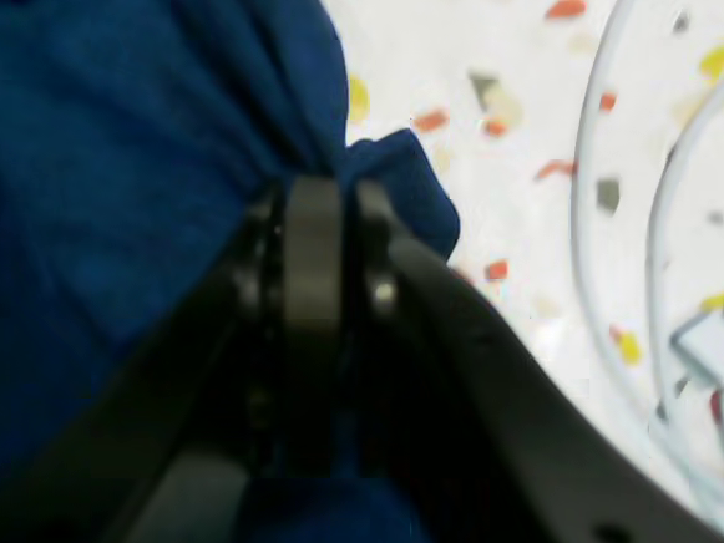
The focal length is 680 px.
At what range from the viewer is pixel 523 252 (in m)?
0.179

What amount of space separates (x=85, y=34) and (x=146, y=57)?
1.5 cm

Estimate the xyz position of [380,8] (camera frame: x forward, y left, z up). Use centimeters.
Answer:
(18.1, -0.5, 6.9)

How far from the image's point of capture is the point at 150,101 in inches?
6.03

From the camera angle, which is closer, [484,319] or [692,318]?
[484,319]

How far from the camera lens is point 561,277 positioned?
18.0 cm

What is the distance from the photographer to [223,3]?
15.0 centimetres

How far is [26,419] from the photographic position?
0.142 metres

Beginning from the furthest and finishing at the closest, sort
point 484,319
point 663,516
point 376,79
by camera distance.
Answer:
point 376,79, point 484,319, point 663,516

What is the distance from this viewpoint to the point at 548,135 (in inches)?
7.19

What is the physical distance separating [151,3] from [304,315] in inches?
3.96

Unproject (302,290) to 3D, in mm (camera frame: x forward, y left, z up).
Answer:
(93, 8, -3)

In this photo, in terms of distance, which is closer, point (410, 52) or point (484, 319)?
point (484, 319)

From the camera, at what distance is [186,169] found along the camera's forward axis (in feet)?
0.503

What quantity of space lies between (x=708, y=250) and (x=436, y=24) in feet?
0.305

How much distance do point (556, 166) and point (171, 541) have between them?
14.5 cm

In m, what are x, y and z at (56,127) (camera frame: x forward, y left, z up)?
(0.149, 0.068, 0.032)

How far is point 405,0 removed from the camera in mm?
182

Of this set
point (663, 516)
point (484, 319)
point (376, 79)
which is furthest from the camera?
point (376, 79)

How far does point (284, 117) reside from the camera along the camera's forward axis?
0.149 meters

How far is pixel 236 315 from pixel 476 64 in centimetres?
12.2

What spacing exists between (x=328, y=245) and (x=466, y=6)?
11.3 cm

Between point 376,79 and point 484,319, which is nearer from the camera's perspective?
point 484,319
